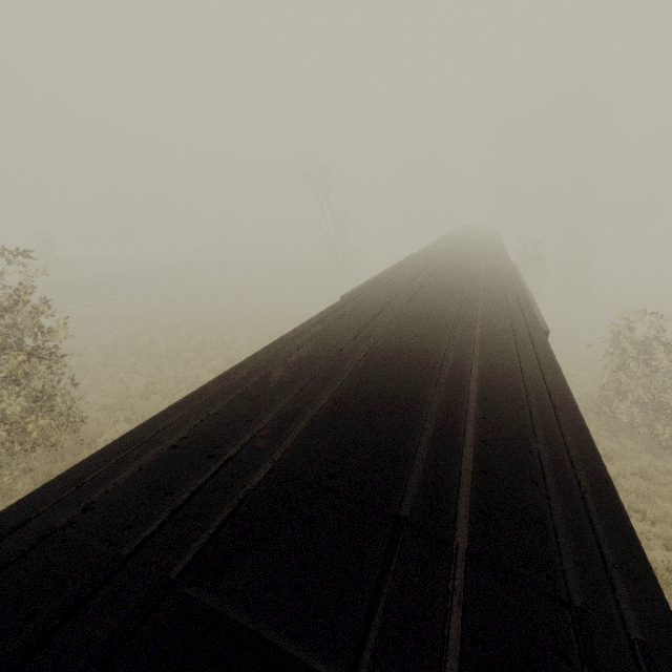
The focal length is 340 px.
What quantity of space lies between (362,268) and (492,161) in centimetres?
2259

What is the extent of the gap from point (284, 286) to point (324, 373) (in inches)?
961

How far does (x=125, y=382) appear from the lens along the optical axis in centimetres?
1300

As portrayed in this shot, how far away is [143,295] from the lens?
23.3m

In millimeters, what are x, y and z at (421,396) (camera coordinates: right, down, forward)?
(744, 525, 2922)

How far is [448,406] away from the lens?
112 inches

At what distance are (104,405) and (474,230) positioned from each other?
2385 centimetres

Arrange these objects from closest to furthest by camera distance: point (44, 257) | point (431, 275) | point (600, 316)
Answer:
1. point (431, 275)
2. point (600, 316)
3. point (44, 257)

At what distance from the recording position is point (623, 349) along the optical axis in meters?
11.4

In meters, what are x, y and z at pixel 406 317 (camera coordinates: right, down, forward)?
(1.03, -0.27, 4.90)

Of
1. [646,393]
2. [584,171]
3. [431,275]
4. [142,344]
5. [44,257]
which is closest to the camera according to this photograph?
[431,275]

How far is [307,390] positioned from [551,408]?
91.3 inches

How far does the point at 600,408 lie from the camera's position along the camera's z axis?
12.4 m

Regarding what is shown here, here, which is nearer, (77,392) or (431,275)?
(431,275)

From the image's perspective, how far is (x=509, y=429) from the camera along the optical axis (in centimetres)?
270

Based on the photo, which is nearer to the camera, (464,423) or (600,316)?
(464,423)

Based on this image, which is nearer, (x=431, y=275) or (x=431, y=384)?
(x=431, y=384)

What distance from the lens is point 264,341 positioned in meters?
17.7

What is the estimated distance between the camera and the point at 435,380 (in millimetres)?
3205

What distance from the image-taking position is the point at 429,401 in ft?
9.38
